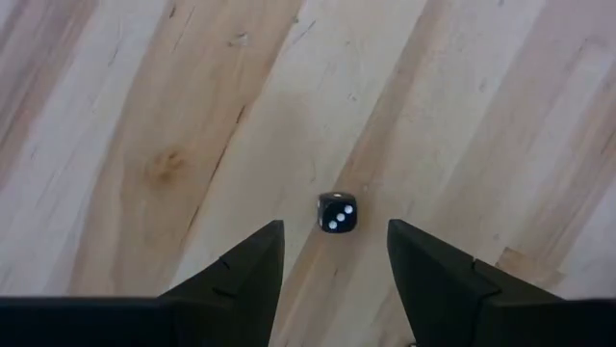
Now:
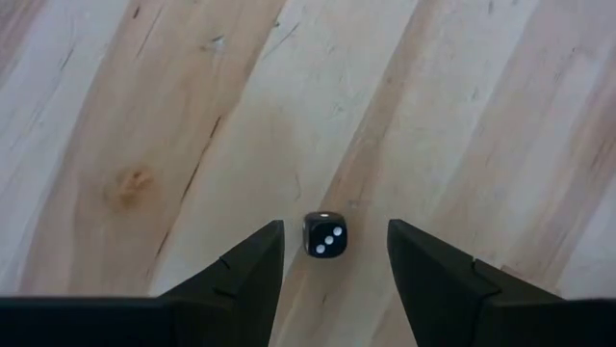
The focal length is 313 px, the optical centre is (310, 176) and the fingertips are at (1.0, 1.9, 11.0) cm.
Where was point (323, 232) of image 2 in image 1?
[336, 210]
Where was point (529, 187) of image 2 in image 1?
[535, 173]
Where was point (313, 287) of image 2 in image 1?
[325, 260]
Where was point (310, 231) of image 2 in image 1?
[324, 209]
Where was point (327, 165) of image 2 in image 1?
[341, 150]
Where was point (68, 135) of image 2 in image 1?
[115, 121]
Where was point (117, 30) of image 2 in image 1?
[156, 28]
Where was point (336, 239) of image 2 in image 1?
[347, 216]
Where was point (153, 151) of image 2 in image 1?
[186, 135]
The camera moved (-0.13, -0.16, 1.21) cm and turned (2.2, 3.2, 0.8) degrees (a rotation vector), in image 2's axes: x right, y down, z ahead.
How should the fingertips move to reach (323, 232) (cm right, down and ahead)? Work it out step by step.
In image 1: (336, 210)
Lens distortion: small
With the camera's turn undone = (336, 210) rotated by (-2.2, -3.2, -0.8) degrees = (319, 222)
Disparity in y = 222 − 232 = -10 px
Pixels from centre = 222 − 176 = 46 px
Depth = (focal length × move down − pixels from centre × move ahead) / disparity = (313 × (-0.16) − 46 × 1.21) / (-10) = (-50.08 − 55.66) / (-10) = -105.74 / (-10) = 10.6 cm
Right of the camera = (x − centre x) × depth / focal length = (323 − 310) × 10.6 / 313 = 0.4 cm
Down from the camera = (y − centre y) × depth / focal length = (232 − 176) × 10.6 / 313 = 1.9 cm
Offset = (right, down, depth) − fingertips = (0.4, 1.9, 10.6) − (1.0, 1.9, 11.0) = (-0.6, 0.0, -0.4) cm
If I closed now, would that point be between the fingertips? yes
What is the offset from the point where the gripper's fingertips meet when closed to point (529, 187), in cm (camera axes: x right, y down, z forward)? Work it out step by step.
In image 1: (535, 173)
Lens distortion: small
With the camera's turn undone = (535, 173) rotated by (-2.2, -3.2, -0.8) degrees = (510, 182)
Disparity in x = 510 − 529 = -19 px
Pixels from centre = 510 − 310 = 200 px
Depth = (focal length × move right − pixels from centre × move ahead) / disparity = (313 × (-0.13) − 200 × 1.21) / (-19) = (-40.69 − 242) / (-19) = -282.69 / (-19) = 14.9 cm
Right of the camera ≈ 10.6 cm
Down from the camera ≈ 0.5 cm
Offset = (right, down, depth) − fingertips = (10.6, 0.5, 14.9) − (1.0, 1.9, 11.0) = (9.6, -1.4, 3.9) cm
If I closed now, would that point be between the fingertips? no
